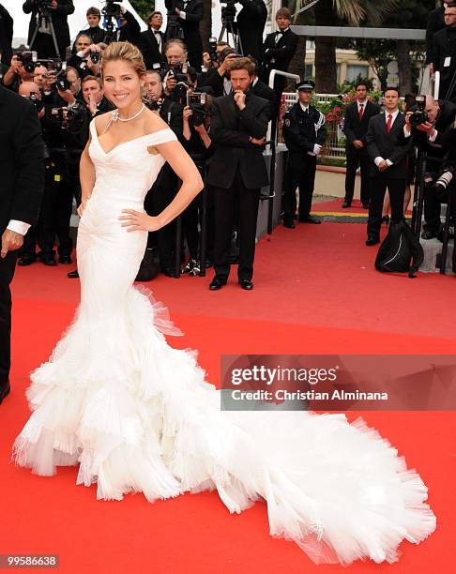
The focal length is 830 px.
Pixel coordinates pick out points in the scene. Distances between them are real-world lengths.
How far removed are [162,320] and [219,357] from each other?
166 cm

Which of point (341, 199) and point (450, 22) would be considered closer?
point (450, 22)

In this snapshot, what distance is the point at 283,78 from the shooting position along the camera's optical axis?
1120 centimetres

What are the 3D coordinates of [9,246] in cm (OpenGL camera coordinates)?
(-112, 21, -424)

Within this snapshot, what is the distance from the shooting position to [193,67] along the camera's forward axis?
11602 mm

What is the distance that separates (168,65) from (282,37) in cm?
331

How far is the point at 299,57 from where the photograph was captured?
68.2 feet

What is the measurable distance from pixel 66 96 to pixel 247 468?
5.45 m

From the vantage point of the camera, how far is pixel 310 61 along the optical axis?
4134 cm

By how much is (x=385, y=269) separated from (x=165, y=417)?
17.5 feet

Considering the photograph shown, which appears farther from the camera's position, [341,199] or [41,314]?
[341,199]

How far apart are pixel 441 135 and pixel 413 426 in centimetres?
473

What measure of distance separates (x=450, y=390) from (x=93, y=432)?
2.47 meters

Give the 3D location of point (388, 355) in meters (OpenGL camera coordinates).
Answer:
(1.11, -0.47, -5.70)

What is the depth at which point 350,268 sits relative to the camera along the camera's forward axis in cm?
876

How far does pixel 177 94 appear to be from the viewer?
781 cm

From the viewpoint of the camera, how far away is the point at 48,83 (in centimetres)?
810

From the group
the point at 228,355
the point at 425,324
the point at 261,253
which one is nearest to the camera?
the point at 228,355

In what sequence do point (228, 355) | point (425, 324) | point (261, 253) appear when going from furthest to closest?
1. point (261, 253)
2. point (425, 324)
3. point (228, 355)

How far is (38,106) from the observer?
815cm

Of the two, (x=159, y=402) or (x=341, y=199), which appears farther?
(x=341, y=199)

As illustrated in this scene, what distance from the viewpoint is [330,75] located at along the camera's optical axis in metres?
22.3

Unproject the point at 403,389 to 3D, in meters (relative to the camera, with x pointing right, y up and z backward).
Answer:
(1.06, -0.62, -4.98)
